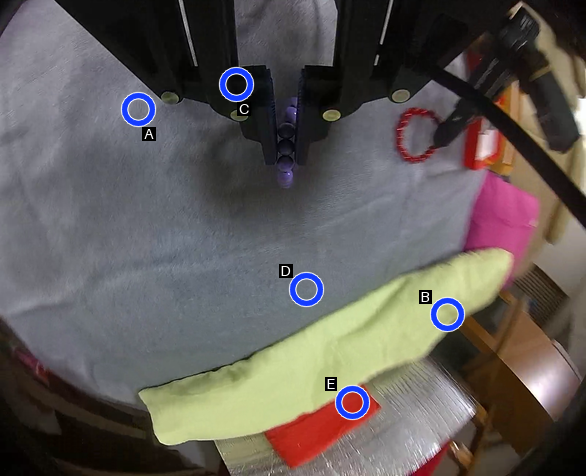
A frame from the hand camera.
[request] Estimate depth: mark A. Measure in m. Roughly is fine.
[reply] 0.10
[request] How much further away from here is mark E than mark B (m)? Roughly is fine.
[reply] 0.16
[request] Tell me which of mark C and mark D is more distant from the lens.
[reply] mark D
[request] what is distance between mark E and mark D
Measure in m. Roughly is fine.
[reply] 0.70
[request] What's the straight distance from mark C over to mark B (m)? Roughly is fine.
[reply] 0.62
